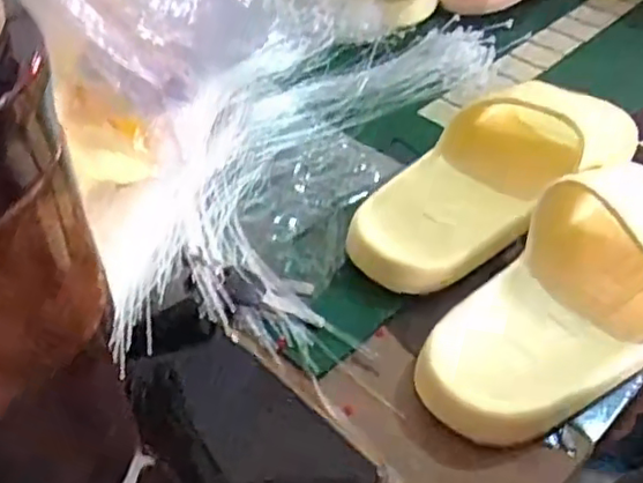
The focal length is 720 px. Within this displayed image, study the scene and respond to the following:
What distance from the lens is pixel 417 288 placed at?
430 millimetres

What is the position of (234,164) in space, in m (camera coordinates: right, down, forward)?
(-0.060, -0.053, 0.497)

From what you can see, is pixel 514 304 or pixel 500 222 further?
pixel 500 222

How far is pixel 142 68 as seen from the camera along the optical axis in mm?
360

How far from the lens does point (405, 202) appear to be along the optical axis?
46.1cm

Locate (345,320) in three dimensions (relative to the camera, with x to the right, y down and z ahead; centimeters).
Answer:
(1.4, 4.7, 42.1)

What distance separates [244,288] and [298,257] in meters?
0.05

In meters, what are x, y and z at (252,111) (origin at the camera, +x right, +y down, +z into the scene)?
(-0.052, -0.098, 0.541)

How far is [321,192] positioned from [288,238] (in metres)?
0.05

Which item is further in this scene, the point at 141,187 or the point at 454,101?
the point at 454,101

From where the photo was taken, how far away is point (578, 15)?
69.7 cm

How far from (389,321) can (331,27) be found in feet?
0.98

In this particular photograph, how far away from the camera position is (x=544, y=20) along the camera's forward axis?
673 mm

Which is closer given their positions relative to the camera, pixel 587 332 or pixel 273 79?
pixel 587 332

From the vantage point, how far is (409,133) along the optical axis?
55.6 cm

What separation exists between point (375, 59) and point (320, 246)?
219 millimetres

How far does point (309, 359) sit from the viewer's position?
0.40 m

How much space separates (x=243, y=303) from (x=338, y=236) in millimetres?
83

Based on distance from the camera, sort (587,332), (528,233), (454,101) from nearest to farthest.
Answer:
(587,332) < (528,233) < (454,101)

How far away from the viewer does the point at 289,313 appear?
1.371 feet

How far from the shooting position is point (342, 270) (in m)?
0.45

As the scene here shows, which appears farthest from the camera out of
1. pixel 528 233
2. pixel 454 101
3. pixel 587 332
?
pixel 454 101

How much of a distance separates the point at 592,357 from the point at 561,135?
0.19m
